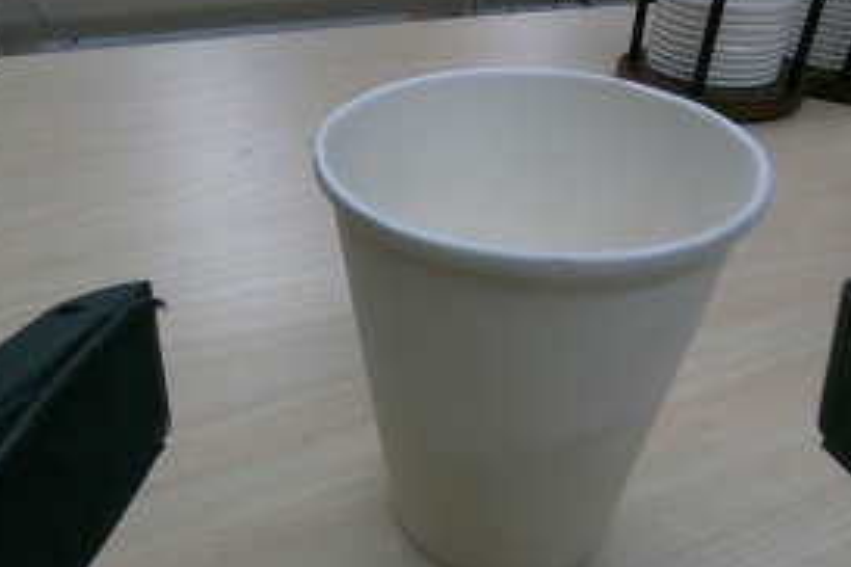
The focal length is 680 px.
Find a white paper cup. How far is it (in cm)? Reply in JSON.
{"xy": [543, 316], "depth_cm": 9.4}
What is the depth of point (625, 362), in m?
0.103
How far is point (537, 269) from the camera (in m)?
0.088
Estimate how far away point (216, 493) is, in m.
0.155
